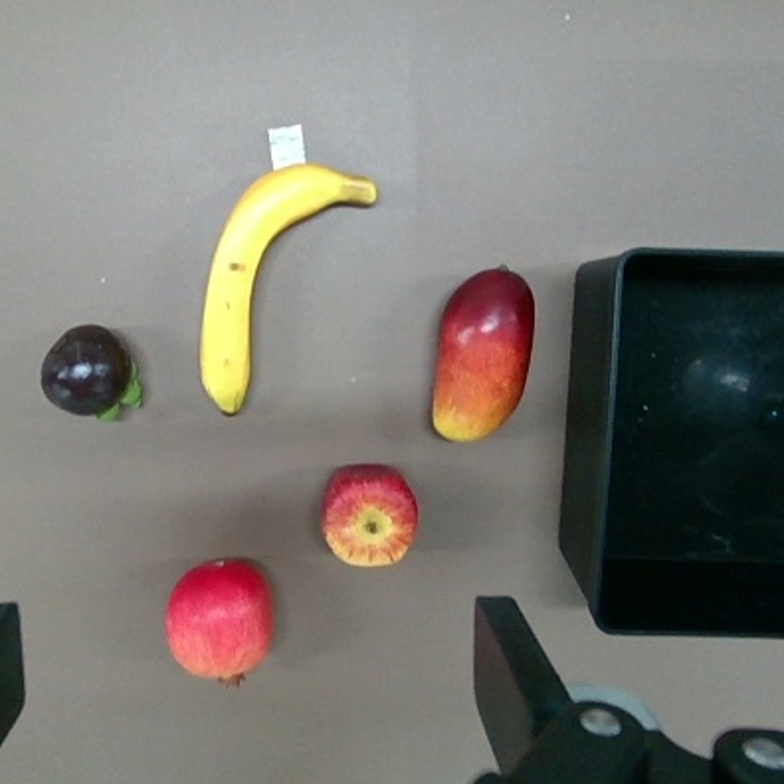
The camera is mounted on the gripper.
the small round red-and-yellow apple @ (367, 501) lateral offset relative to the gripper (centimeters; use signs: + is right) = +5.3
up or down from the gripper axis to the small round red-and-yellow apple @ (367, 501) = down
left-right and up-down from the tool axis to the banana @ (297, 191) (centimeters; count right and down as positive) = [+0.7, -12.3]
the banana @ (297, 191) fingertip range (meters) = 0.388
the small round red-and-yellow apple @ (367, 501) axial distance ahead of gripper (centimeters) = 33.6
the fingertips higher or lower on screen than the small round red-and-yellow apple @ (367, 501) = lower
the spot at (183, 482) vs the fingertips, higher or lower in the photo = higher
